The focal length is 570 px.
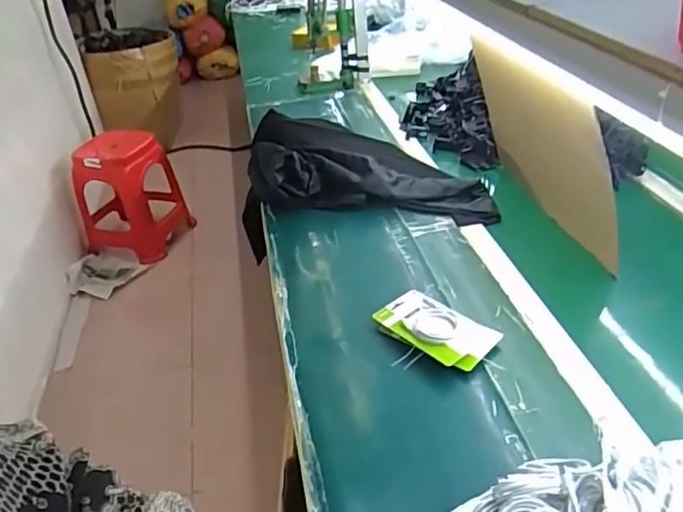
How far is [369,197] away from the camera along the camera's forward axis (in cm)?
126.7

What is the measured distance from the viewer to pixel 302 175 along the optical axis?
4.179 ft

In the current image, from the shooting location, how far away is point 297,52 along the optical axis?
228.8cm

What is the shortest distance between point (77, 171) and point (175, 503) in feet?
7.244

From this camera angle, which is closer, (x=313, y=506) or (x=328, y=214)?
(x=313, y=506)

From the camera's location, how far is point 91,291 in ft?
7.376

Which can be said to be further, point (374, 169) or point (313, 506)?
point (374, 169)

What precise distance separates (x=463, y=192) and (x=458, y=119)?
330mm

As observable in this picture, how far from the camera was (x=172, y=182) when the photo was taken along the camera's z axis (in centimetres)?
254.3

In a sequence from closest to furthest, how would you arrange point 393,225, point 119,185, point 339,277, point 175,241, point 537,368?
1. point 537,368
2. point 339,277
3. point 393,225
4. point 119,185
5. point 175,241

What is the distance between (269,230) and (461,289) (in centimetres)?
47.2

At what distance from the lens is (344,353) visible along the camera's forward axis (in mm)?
932

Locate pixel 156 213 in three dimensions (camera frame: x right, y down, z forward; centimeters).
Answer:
(-87.4, -20.2, 270.8)

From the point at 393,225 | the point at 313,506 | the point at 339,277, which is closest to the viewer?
the point at 313,506

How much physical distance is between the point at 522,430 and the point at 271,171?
2.574ft

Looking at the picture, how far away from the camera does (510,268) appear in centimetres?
107.8

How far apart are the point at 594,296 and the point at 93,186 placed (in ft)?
6.517

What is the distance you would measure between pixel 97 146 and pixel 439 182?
1.590 metres

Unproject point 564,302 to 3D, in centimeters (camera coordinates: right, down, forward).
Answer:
(44.0, 9.1, 113.0)

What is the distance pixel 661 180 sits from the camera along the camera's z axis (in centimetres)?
129.4

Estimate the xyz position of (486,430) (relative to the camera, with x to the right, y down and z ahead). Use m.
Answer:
(0.198, 0.237, 0.781)

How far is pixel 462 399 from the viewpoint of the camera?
32.67 inches

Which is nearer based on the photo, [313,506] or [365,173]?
[313,506]
